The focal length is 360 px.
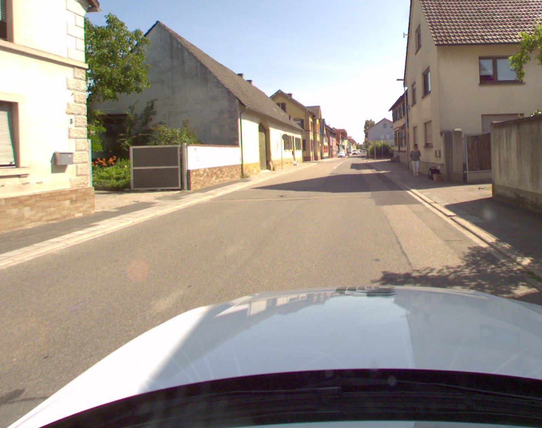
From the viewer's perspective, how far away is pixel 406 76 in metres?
22.1

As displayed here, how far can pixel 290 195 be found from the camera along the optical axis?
13.4m

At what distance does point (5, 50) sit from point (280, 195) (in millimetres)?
8049

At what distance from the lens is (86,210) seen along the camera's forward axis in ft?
36.8

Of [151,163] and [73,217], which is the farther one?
[151,163]

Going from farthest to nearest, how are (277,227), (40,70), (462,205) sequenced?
(40,70)
(462,205)
(277,227)

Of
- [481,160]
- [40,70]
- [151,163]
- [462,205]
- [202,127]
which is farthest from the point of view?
[202,127]

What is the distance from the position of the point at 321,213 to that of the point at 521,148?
4927 millimetres

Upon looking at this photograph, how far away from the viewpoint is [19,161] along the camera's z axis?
9553mm

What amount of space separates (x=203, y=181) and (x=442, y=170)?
10729mm

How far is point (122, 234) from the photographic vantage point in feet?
28.1

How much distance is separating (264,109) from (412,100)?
478 inches

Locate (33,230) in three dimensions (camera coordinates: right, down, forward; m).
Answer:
(-4.83, 0.22, 9.41)

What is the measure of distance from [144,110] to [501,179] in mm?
20925

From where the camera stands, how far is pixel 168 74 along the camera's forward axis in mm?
23306

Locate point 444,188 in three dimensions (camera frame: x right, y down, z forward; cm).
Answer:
(605, -78, 1181)

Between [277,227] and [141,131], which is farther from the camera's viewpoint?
[141,131]

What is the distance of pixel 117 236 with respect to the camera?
27.5 feet

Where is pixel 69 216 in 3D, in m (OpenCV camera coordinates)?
(-4.80, -0.07, 10.72)

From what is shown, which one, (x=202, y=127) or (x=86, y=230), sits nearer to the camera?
(x=86, y=230)

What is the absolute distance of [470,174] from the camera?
12503 millimetres

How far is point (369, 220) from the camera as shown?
7.75 meters

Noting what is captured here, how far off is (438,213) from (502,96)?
9.43 meters
